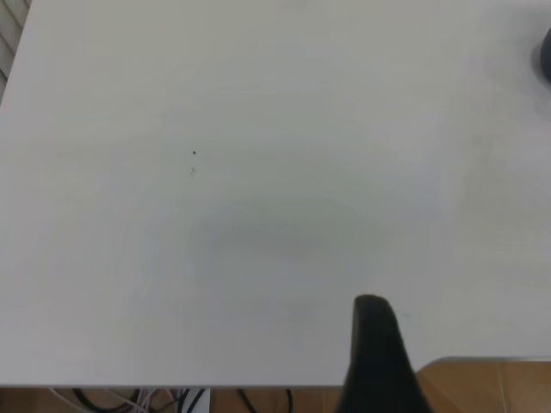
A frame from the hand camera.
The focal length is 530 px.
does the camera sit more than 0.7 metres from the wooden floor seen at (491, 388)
Yes
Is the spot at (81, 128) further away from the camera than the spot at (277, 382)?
Yes
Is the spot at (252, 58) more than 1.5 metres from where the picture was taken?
No
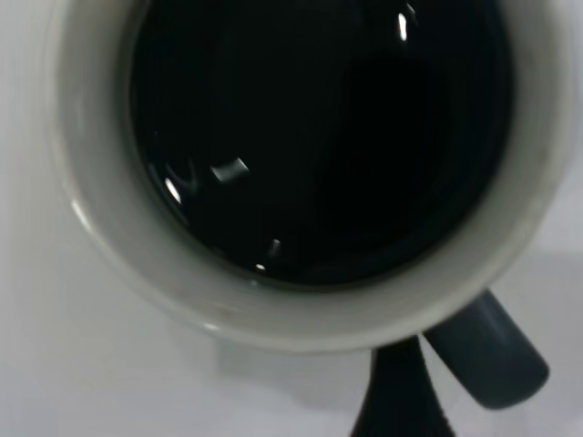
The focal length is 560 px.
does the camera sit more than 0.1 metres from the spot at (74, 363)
Yes
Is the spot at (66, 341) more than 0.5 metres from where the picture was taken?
No
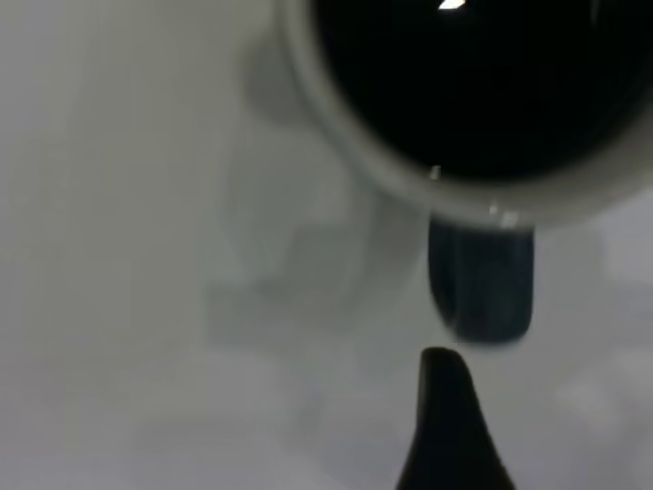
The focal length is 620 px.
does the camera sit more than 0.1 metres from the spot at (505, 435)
Yes
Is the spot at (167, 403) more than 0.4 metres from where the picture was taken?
No
